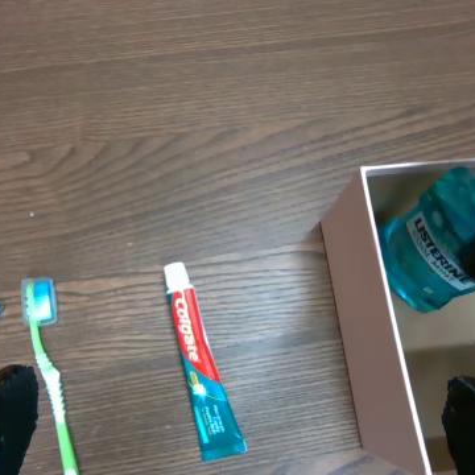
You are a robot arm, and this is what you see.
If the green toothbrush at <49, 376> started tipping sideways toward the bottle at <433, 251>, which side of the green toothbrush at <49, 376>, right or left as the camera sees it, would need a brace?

right

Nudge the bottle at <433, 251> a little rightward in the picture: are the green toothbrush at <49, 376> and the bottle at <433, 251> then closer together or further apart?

further apart

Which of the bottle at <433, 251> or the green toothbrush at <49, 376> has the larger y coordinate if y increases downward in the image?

the green toothbrush

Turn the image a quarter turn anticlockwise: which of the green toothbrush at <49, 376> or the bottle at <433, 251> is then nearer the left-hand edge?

the bottle

